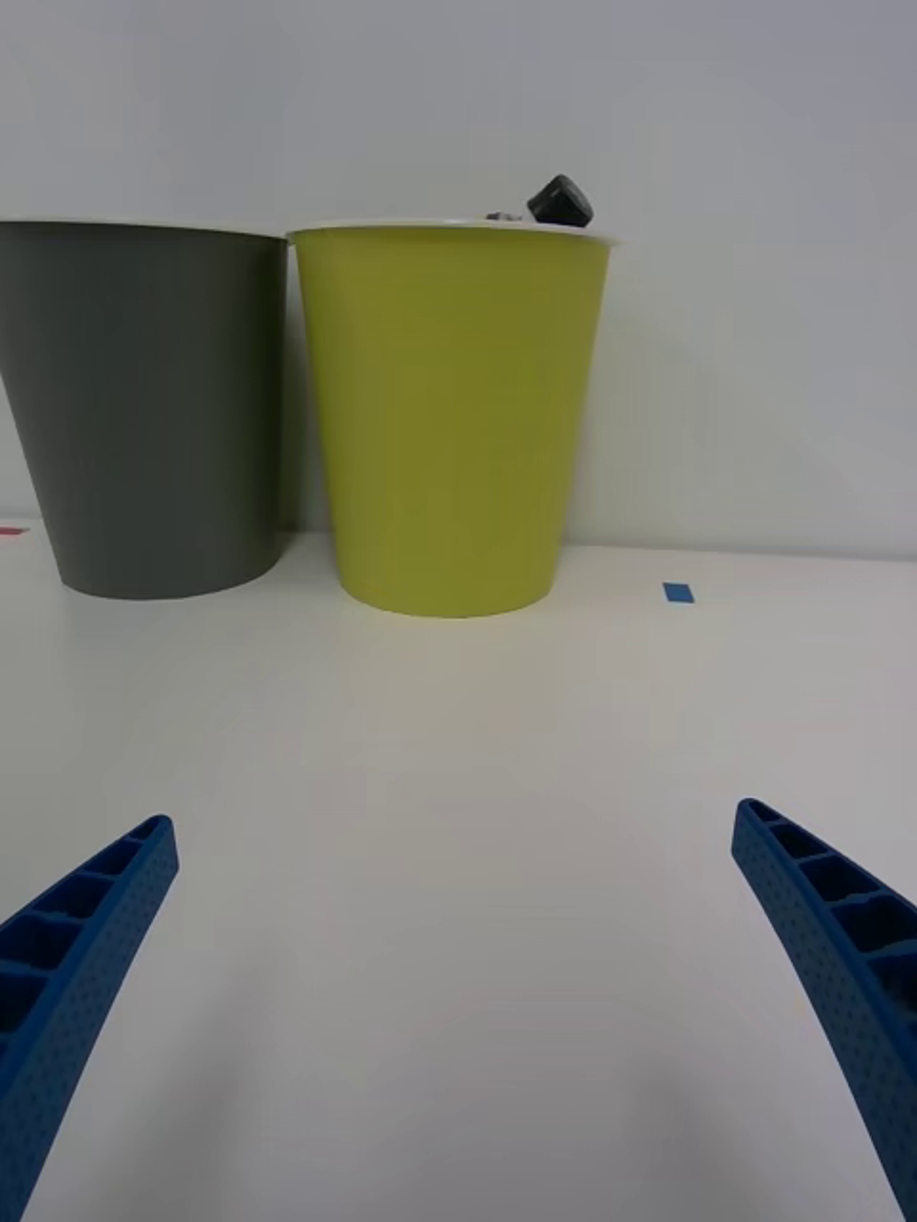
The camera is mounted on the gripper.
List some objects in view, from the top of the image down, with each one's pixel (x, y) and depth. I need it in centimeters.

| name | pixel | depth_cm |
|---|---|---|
| black plastic object | [560, 201] | 39.9 |
| yellow-green bucket | [451, 361] | 41.6 |
| black plastic object | [142, 365] | 43.5 |
| blue tape piece | [675, 592] | 54.2 |

